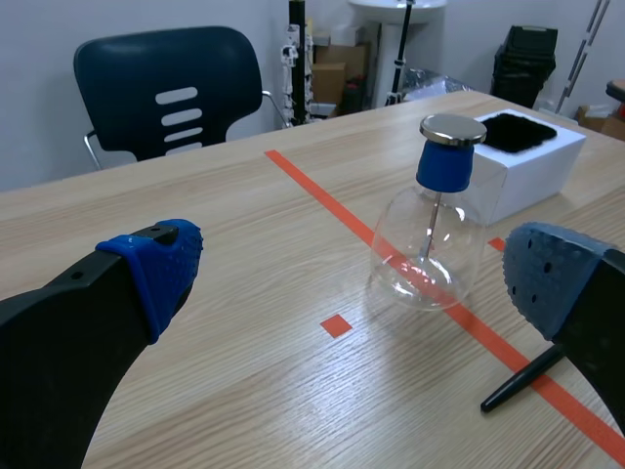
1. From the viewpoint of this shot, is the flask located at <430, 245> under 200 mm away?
No.
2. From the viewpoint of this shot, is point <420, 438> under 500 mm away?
Yes.
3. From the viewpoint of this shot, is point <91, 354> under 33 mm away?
No.
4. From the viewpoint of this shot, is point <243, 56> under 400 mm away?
No.
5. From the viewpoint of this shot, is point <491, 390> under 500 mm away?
Yes.
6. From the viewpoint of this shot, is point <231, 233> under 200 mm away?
No.
